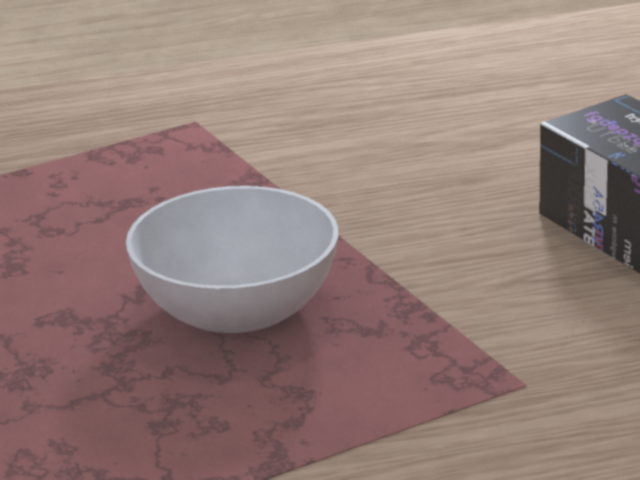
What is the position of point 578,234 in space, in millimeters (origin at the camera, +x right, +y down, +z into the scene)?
(169, -4, 1400)

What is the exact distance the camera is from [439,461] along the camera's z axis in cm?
118.5

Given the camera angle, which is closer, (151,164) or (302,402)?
(302,402)

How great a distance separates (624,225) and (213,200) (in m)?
0.261

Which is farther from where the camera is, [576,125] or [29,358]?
[576,125]

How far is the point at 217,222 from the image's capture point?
137.0 cm

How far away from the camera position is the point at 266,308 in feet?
4.170

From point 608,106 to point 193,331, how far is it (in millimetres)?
321

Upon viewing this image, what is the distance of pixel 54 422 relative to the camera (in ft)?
4.042

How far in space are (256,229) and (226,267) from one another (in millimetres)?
31

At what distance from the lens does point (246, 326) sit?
1285 millimetres

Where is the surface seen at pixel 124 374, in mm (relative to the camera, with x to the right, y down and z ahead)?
(-116, 80, 1274)

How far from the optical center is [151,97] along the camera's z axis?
1619mm

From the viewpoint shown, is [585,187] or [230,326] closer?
[230,326]

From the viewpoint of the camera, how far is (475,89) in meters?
1.609

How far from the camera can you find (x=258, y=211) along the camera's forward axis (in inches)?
53.86

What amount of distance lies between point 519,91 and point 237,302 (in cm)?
42.2
